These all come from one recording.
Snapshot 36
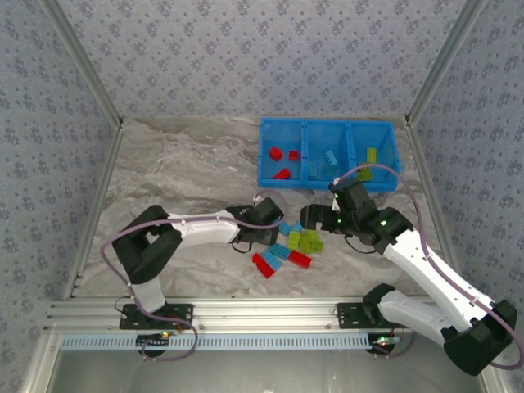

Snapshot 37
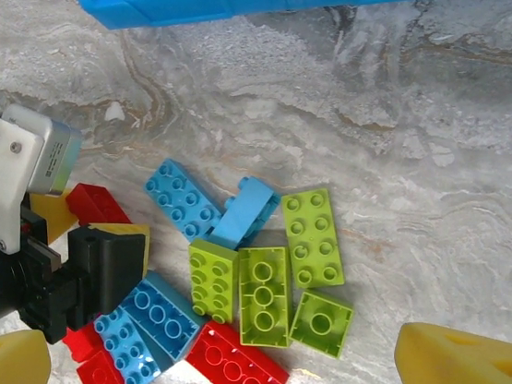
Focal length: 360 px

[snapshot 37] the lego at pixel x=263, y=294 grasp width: 35 mm
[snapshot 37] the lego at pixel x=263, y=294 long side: 63 mm
